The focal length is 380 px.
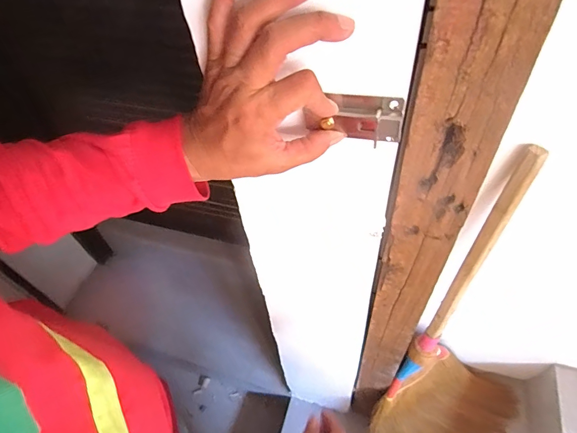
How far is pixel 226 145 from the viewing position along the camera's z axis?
276mm

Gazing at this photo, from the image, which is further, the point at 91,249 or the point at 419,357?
the point at 91,249

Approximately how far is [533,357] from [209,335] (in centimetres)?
100.7

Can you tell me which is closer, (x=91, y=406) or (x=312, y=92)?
(x=312, y=92)

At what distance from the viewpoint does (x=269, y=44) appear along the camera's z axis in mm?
231

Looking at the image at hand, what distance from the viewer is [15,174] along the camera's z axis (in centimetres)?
31.1

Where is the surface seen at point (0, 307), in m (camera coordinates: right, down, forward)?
(-0.190, 0.060, 0.250)

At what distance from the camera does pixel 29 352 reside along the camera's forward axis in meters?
0.242

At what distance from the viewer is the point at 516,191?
504mm

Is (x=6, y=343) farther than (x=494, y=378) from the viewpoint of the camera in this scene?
No

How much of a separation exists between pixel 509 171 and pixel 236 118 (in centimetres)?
42.0

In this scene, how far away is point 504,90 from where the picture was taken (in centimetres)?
26.8

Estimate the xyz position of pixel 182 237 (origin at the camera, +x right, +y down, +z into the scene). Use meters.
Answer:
(-0.381, 0.077, 1.370)

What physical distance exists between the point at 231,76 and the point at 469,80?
168mm

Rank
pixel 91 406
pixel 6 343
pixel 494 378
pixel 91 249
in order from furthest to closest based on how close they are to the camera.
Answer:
pixel 91 249
pixel 494 378
pixel 91 406
pixel 6 343

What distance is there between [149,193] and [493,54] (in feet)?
0.923

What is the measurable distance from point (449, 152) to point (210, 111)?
0.202 m

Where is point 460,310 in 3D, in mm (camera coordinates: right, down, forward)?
(481, 262, 1059)

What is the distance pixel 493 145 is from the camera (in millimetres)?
303

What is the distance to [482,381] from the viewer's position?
40.14 inches

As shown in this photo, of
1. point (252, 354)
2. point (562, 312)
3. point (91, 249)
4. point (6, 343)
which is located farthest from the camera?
point (91, 249)

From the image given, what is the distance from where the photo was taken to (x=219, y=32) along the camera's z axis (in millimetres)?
258

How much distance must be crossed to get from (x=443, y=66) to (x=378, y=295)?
0.360 m
